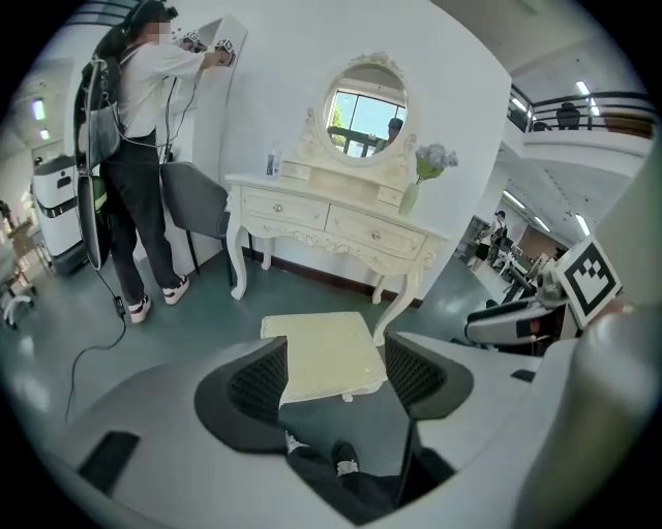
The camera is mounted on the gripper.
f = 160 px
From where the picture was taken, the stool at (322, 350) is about 43.1 centimeters away.
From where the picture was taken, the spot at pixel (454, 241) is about 92.8 centimeters away.
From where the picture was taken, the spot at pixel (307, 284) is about 121.3 centimeters away.
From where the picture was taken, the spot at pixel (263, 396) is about 6.0 centimeters away.
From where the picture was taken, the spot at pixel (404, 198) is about 56.6 centimeters away.
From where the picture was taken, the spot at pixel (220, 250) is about 126.4 centimeters away.
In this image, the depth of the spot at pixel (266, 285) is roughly 110.1 centimeters.
